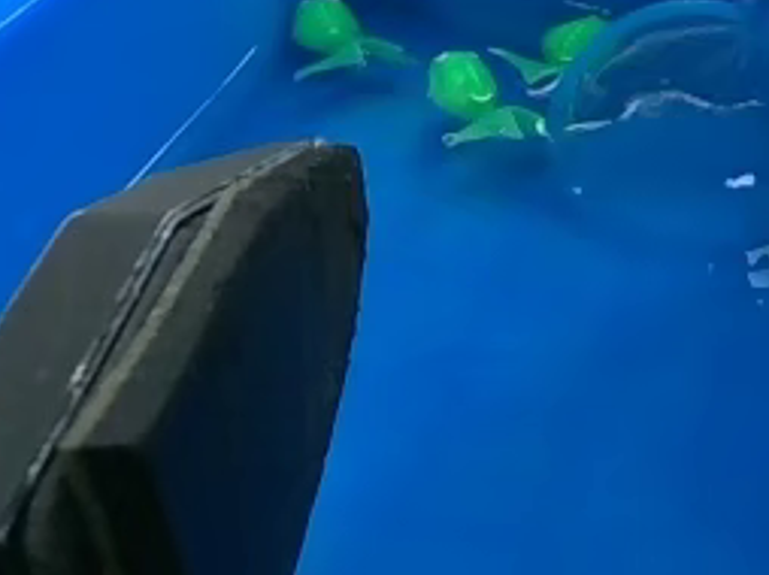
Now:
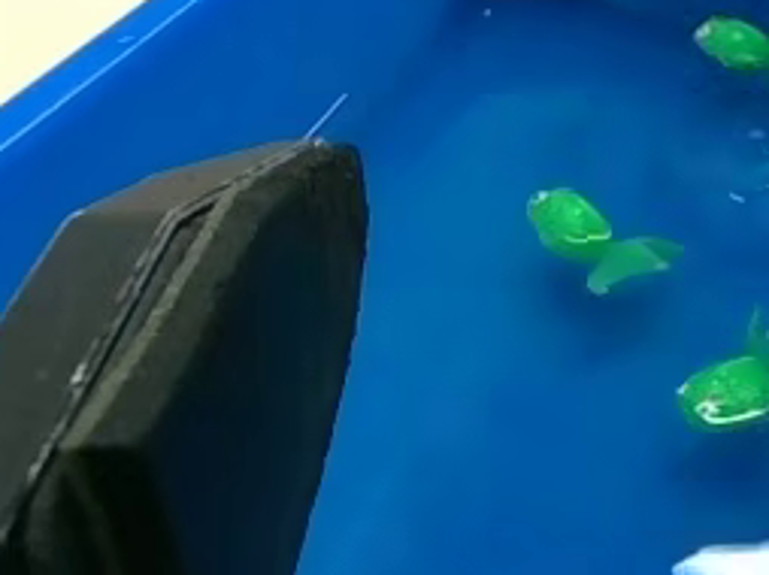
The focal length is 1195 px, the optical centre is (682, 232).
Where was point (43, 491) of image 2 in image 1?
on the gripper
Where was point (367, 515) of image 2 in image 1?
out of view
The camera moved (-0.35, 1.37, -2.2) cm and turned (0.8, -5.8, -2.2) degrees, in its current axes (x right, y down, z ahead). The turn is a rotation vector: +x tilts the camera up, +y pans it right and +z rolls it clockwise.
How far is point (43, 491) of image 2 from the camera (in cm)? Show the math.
Same point in image 1: it moves with the camera, so can't triangulate
Depth by eye ≈ 5.5 cm
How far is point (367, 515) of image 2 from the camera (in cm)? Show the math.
Same point in image 1: out of view, so can't triangulate
Depth by eye ≈ 22.1 cm
